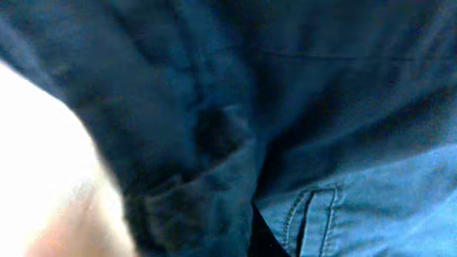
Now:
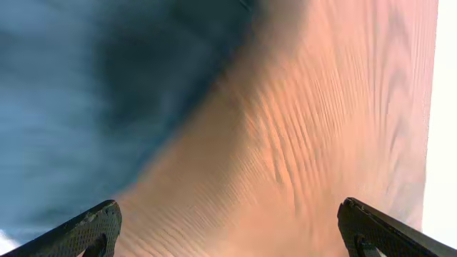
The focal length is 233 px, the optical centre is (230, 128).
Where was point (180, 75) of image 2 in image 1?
out of view
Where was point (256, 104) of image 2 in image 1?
out of view
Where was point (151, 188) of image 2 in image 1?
out of view
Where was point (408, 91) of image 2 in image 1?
out of view
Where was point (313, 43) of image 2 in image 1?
out of view
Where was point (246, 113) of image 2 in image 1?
out of view
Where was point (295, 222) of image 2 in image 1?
out of view
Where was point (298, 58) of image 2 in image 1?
out of view
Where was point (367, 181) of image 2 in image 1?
out of view
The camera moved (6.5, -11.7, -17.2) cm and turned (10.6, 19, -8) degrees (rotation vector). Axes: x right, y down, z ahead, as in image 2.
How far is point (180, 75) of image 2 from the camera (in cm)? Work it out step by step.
Same point in image 1: out of view, so can't triangulate
Depth by eye ≈ 20.4 cm
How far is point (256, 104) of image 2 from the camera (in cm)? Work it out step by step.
Same point in image 1: out of view, so can't triangulate
Depth by eye ≈ 25.5 cm
